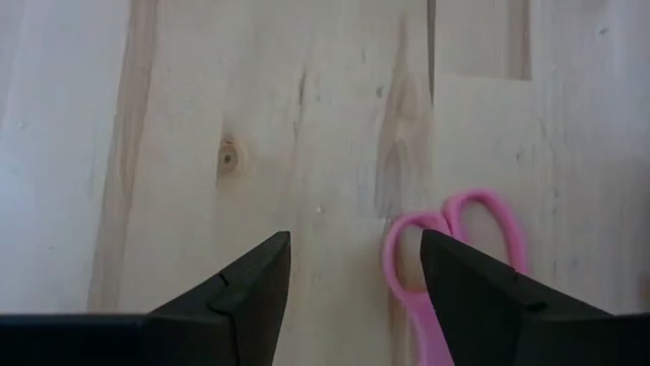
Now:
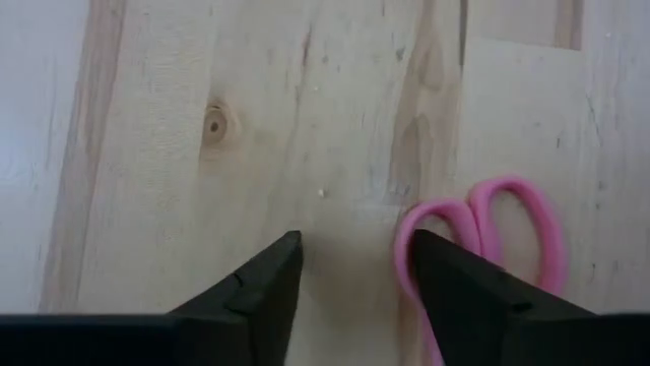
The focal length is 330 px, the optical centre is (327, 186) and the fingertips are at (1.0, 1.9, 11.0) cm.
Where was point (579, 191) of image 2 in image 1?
[538, 199]
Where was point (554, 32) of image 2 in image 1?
[508, 66]
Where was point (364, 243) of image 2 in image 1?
[356, 251]
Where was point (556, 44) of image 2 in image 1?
[510, 76]
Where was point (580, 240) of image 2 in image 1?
[541, 242]
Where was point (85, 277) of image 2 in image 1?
[124, 282]
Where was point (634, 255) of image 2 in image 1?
[587, 252]
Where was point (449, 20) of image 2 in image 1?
[419, 62]
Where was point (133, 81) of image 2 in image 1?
[159, 122]
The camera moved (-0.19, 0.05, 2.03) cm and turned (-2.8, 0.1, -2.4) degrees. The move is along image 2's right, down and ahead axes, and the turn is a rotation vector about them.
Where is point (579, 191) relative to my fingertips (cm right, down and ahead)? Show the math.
Same point in image 1: (538, 199)
Lens distortion: small
Corrected for the turn = (538, 199) rotated by (2.8, -0.1, 2.4) degrees = (537, 192)
Parallax in x = 537 - 579 = -42 px
Pixels from centre = 537 - 327 = 210 px
Depth = (focal length * move right - pixels from centre * move ahead) / parallax = (330 * (-0.19) - 210 * 2.03) / (-42) = (-62.7 - 426.3) / (-42) = -489 / (-42) = 11.6 cm
Right of the camera = (x - centre x) * depth / focal length = (579 - 327) * 11.6 / 330 = 8.9 cm
Down from the camera = (y - centre y) * depth / focal length = (191 - 186) * 11.6 / 330 = 0.2 cm
Offset = (right, down, depth) - fingertips = (8.9, 0.2, 11.6) - (1.0, 1.9, 11.0) = (7.9, -1.7, 0.6) cm
Would closing now pinch that exact spot? no
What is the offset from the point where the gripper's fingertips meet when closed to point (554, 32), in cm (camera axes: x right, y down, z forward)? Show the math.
Same point in image 1: (508, 66)
Lens distortion: small
Corrected for the turn = (508, 66) rotated by (2.8, -0.1, 2.4) degrees = (516, 55)
Parallax in x = 516 - 554 = -38 px
Pixels from centre = 516 - 327 = 189 px
Depth = (focal length * move right - pixels from centre * move ahead) / parallax = (330 * (-0.19) - 189 * 2.03) / (-38) = (-62.7 - 383.67) / (-38) = -446.37 / (-38) = 11.7 cm
Right of the camera = (x - centre x) * depth / focal length = (554 - 327) * 11.7 / 330 = 8.0 cm
Down from the camera = (y - centre y) * depth / focal length = (32 - 186) * 11.7 / 330 = -5.5 cm
Offset = (right, down, depth) - fingertips = (8.0, -5.5, 11.7) - (1.0, 1.9, 11.0) = (7.0, -7.4, 0.7) cm
Would closing now pinch that exact spot? no
